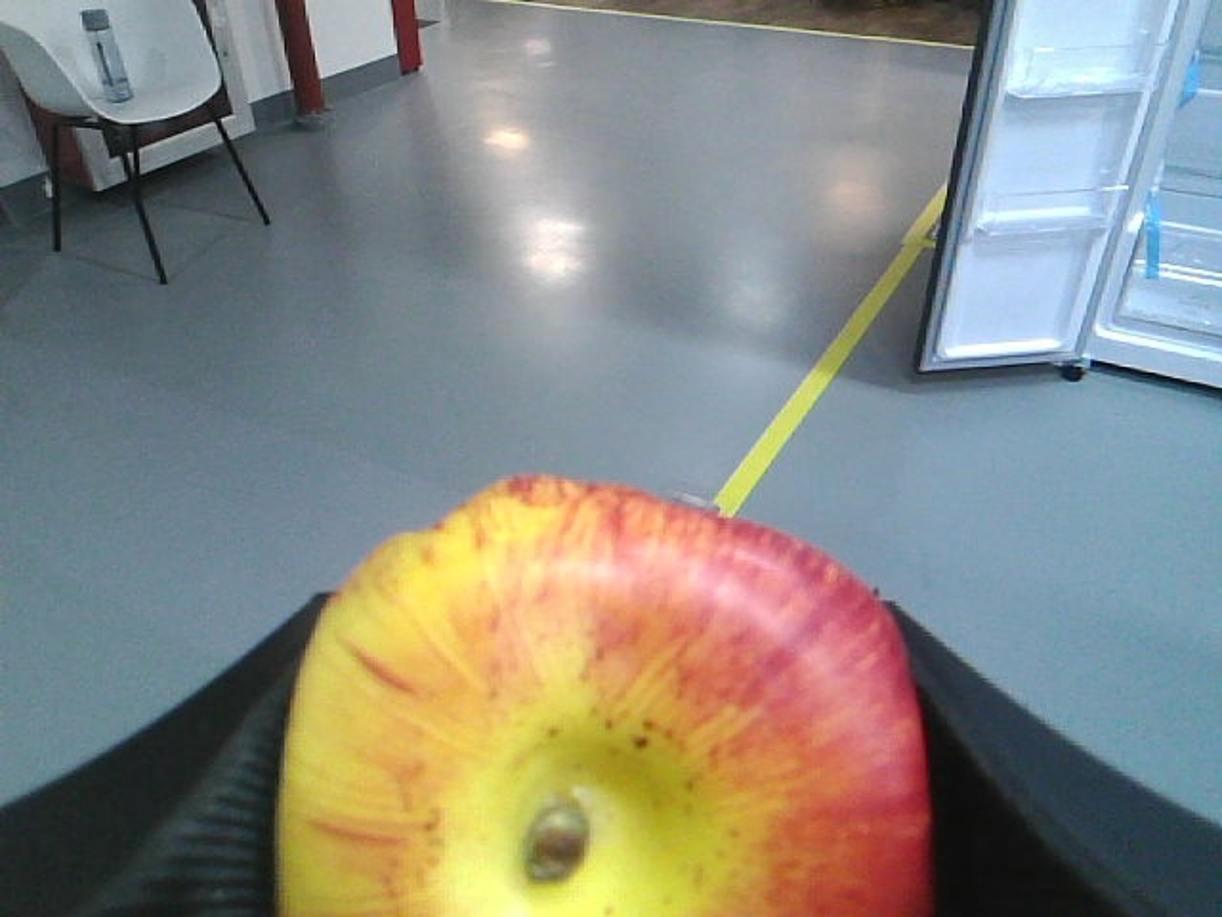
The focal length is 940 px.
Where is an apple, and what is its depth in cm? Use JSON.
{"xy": [631, 631], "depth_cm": 8.9}
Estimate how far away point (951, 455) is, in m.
1.971
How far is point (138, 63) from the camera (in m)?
2.804
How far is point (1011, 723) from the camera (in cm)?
9.1
